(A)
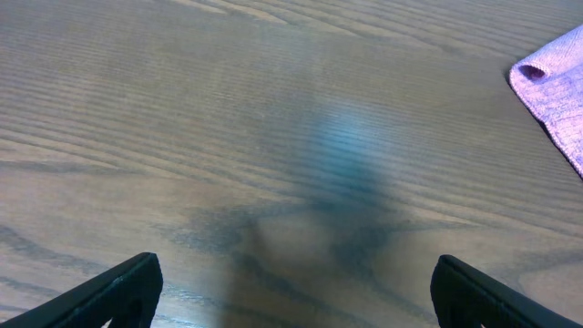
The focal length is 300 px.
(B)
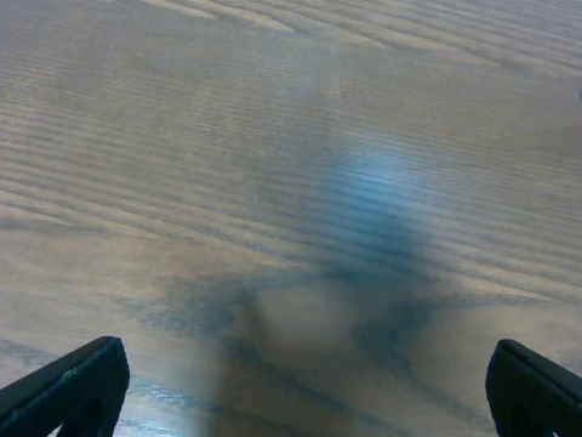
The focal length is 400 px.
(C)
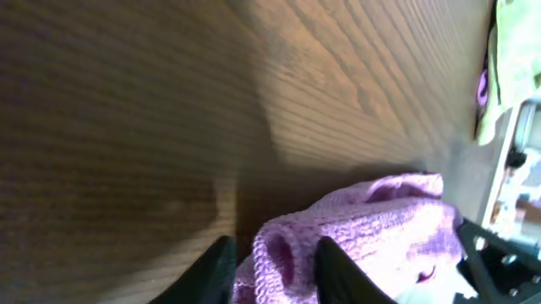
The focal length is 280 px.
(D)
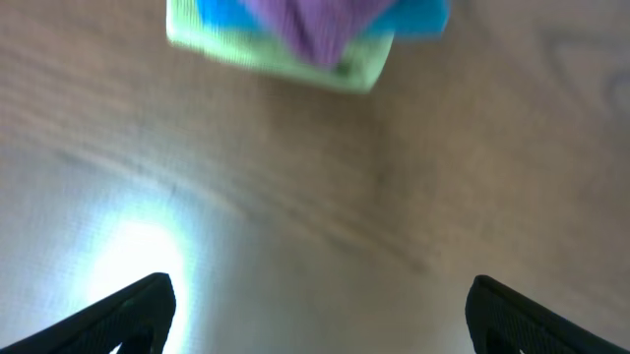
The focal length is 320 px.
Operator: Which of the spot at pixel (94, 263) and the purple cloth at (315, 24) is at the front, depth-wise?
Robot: Of the spot at pixel (94, 263) and the purple cloth at (315, 24), the camera is closer to the purple cloth at (315, 24).
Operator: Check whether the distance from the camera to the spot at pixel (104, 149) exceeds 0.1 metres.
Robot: yep
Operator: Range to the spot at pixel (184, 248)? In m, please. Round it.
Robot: The z-distance from the camera to the spot at pixel (184, 248) is 0.25 metres.
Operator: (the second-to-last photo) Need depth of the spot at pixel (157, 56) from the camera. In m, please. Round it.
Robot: In camera coordinates, the spot at pixel (157, 56) has a depth of 0.08 metres.
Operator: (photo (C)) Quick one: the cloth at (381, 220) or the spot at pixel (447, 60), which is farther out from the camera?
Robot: From the camera's viewpoint, the farther of the spot at pixel (447, 60) and the cloth at (381, 220) is the spot at pixel (447, 60).
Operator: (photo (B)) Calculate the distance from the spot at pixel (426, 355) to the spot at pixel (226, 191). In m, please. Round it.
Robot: The segment joining the spot at pixel (426, 355) and the spot at pixel (226, 191) has a length of 0.14 metres.
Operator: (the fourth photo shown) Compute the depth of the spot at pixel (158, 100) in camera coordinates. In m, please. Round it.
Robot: Seen from the camera, the spot at pixel (158, 100) lies at a depth of 0.23 metres.
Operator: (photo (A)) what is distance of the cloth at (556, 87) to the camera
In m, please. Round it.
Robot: The cloth at (556, 87) lies at roughly 0.28 metres from the camera.
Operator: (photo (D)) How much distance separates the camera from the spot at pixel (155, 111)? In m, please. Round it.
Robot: The range from the camera to the spot at pixel (155, 111) is 0.23 metres.
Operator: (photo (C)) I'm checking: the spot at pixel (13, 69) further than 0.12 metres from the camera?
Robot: nope
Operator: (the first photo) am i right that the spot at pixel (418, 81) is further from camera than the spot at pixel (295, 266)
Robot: yep
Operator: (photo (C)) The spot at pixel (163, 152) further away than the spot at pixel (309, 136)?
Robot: nope
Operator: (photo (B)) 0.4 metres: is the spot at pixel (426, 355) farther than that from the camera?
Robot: nope
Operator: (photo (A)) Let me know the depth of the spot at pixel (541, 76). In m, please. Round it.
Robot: Looking through the camera, the spot at pixel (541, 76) is about 0.29 metres away.
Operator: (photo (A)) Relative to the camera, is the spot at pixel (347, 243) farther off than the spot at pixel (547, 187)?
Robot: nope
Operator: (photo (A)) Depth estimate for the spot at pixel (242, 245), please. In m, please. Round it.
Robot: Judging by eye, the spot at pixel (242, 245) is 0.20 metres from the camera.
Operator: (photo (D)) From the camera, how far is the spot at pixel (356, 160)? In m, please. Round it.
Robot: Along the camera's viewing axis, the spot at pixel (356, 160) is 0.27 metres out.
